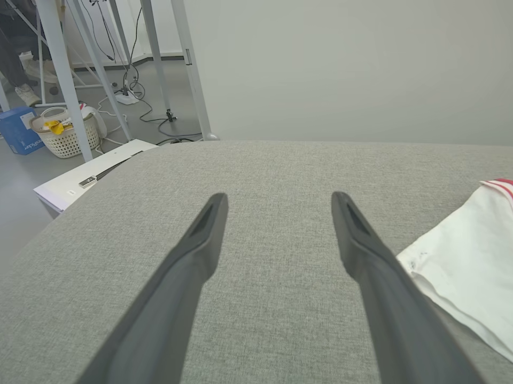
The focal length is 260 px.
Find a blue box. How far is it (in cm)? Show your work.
Pixel: (11, 121)
Opposite edges: (11, 109), (29, 152)
Span in the image = √((29 − 11)² + (152 − 109)²) = 47 px
True span ≈ 18.8 cm
Depth = focal length × true span / span in the image = 260 × 18.8 / 47 = 104.0 cm
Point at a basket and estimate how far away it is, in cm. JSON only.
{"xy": [61, 143], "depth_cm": 99.0}
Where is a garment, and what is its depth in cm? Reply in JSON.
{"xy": [510, 263], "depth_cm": 17.8}
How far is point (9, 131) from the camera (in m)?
1.031
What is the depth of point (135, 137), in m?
1.179
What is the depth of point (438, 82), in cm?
47.2
